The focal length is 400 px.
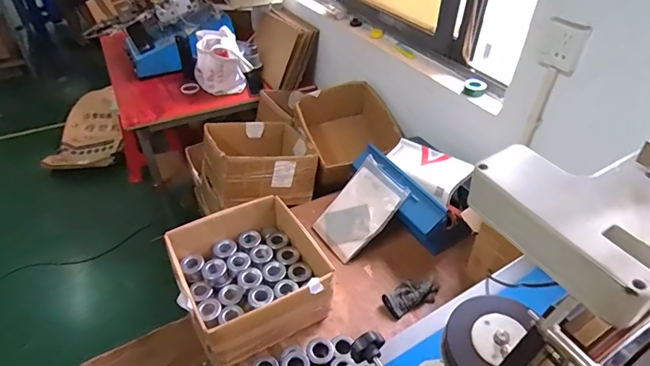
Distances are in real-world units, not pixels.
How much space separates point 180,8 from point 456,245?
1.685m

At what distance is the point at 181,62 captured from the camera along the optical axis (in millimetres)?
1939

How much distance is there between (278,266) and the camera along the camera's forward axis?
1045 millimetres

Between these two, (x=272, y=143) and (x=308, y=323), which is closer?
(x=308, y=323)

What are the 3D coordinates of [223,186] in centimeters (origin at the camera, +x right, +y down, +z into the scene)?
(-30.8, 1.1, 121.3)

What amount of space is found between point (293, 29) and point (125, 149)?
135.1 cm

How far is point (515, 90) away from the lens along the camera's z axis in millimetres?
993

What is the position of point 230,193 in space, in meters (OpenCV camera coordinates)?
(-0.291, 0.033, 1.229)

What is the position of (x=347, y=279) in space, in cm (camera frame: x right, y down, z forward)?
(6.2, 26.8, 110.1)

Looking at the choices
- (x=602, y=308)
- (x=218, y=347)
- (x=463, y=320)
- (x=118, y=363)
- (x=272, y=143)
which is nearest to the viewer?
(x=602, y=308)

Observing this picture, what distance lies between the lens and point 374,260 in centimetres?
114.7

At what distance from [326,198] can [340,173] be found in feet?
0.308

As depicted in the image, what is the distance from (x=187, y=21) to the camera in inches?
79.23

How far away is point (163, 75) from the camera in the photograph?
1.972 metres

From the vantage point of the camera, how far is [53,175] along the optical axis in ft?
7.865

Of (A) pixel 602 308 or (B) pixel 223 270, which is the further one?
(B) pixel 223 270

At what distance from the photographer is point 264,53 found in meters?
1.905

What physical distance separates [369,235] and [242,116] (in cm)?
99.5

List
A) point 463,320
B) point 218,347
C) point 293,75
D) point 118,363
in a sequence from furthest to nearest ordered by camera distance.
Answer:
point 293,75, point 118,363, point 218,347, point 463,320

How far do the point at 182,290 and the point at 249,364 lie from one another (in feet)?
0.768

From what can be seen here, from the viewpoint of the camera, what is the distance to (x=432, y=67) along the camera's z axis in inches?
52.02

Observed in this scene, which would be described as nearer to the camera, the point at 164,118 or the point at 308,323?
the point at 308,323

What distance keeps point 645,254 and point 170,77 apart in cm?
206.2
